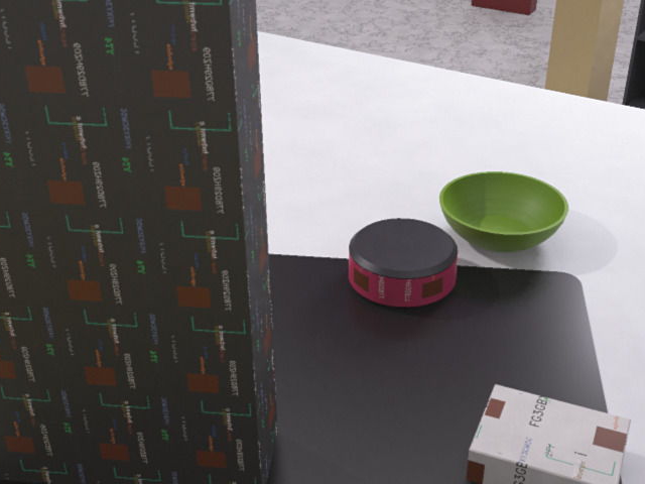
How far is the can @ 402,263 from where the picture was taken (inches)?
The camera is separated from the can @ 402,263 by 26 inches.
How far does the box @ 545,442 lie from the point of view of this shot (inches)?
By my estimate, the box @ 545,442 is 21 inches from the camera.
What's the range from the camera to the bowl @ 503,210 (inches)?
From the viewpoint of this photo, the bowl @ 503,210 is 31 inches away.
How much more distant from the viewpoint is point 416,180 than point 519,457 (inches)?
With point 519,457 set to zero depth, point 416,180 sits at 13 inches.
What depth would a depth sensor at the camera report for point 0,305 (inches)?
The depth of point 0,305 is 18 inches.
